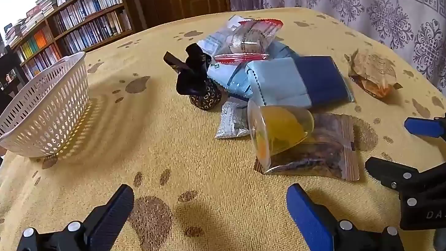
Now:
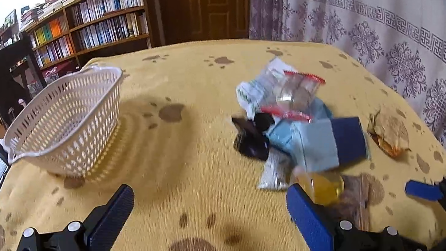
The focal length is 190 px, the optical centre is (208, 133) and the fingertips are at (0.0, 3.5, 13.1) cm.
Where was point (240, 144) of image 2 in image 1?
[197, 98]
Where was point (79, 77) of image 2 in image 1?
[54, 69]
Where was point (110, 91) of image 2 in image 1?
[72, 70]
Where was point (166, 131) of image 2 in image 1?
[130, 101]
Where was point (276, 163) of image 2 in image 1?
[232, 109]
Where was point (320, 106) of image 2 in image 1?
[281, 48]
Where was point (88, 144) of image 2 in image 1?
[60, 125]
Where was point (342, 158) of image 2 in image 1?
[314, 98]
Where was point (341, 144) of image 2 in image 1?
[311, 83]
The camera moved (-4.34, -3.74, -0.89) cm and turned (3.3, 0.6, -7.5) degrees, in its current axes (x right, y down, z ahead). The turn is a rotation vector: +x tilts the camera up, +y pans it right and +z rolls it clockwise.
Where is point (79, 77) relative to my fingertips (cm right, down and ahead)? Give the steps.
In image 1: (54, 69)
Lens distortion: too large to triangulate
Depth by eye ≈ 23.5 cm
Right of the camera ≈ -20.0 cm
Down from the camera ≈ -8.6 cm
From the fingertips = (right, down, depth) - fingertips = (-20.0, -8.6, 23.5) - (0.0, 3.5, 13.1) = (-20.0, -12.1, 10.4) cm
Between the fingers? no
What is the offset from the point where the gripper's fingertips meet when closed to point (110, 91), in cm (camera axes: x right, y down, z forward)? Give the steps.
In image 1: (72, 70)
Lens distortion: too large to triangulate
Depth by eye ≈ 18.3 cm
Right of the camera ≈ -10.7 cm
Down from the camera ≈ -4.5 cm
From the fingertips = (right, down, depth) - fingertips = (-10.7, -4.5, 18.3) - (0.0, 3.5, 13.1) = (-10.7, -8.0, 5.2) cm
Between the fingers? no
